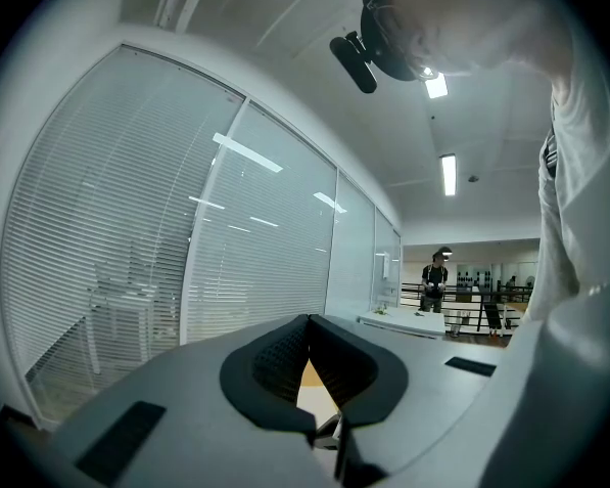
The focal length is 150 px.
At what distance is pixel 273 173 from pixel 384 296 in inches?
109.58

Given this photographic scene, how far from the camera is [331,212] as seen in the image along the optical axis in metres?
1.550

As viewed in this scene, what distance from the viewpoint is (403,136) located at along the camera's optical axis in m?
1.994

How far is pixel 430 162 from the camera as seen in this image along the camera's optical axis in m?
2.288

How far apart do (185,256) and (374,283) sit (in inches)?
95.60

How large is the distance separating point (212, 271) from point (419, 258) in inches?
205.60

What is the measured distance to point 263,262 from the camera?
1.018 meters

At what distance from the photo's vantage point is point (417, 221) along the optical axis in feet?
11.409

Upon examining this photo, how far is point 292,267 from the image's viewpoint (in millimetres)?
1188

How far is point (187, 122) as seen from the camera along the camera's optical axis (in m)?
0.646

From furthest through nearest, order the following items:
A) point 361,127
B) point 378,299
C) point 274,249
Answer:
point 378,299 > point 361,127 > point 274,249

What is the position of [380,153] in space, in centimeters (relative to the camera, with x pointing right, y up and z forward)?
(140.3, 167.9, 245.2)

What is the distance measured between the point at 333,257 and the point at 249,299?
0.926 meters

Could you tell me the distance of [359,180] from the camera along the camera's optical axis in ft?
6.586

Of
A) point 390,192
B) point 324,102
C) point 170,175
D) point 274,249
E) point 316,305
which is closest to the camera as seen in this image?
point 170,175

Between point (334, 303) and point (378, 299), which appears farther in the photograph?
point (378, 299)

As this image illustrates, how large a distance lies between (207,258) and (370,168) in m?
2.656

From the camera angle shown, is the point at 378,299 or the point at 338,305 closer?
the point at 338,305

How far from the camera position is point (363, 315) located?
195.9cm

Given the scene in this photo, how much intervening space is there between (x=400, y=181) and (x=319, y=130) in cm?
253.8

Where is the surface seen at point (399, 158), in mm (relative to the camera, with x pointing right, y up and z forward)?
(1781, 1634, 2426)

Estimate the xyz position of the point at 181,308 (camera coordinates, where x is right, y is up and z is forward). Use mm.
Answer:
(-627, -328, 632)

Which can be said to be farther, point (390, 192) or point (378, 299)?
point (390, 192)
